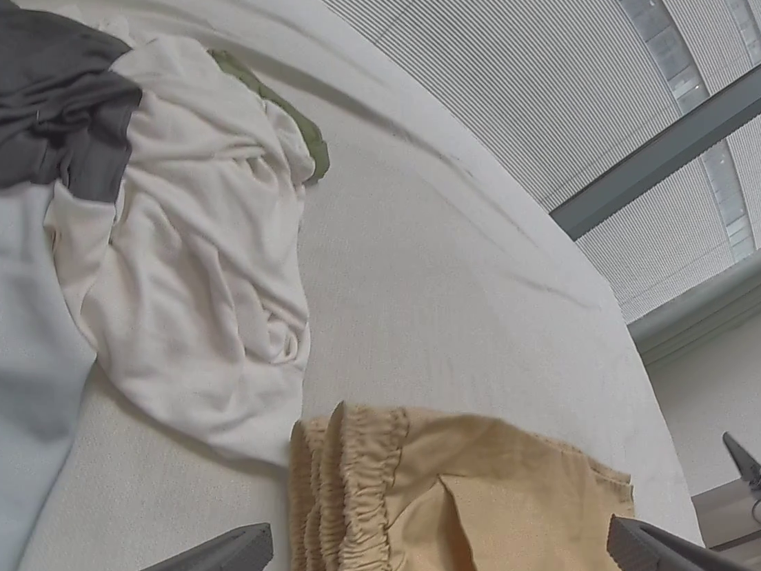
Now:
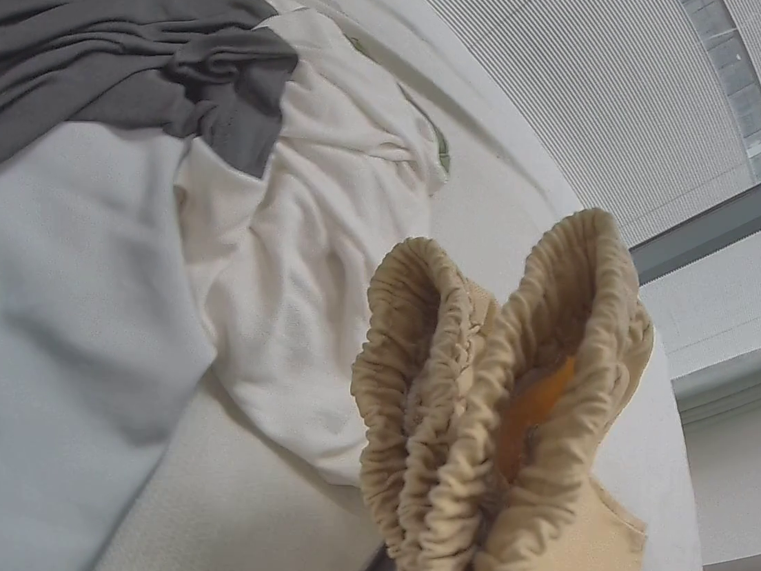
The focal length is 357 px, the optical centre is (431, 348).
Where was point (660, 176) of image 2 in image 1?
[580, 127]
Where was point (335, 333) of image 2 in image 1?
[207, 321]
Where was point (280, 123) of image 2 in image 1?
[129, 151]
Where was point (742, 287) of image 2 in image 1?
[681, 221]
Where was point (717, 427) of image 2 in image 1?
[683, 360]
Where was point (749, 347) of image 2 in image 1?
[700, 278]
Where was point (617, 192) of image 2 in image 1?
[549, 152]
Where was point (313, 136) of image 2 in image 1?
[159, 155]
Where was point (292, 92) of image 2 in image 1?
[137, 122]
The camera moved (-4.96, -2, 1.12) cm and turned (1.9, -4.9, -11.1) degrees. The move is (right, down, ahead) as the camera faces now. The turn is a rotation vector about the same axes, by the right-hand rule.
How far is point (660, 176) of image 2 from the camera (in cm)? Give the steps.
Same point in image 1: (580, 127)
Lens distortion: too large to triangulate
Depth by eye ≈ 107.1 cm
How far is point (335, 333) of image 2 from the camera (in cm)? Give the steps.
Same point in image 1: (207, 321)
Lens distortion: too large to triangulate
Depth by eye ≈ 15.1 cm
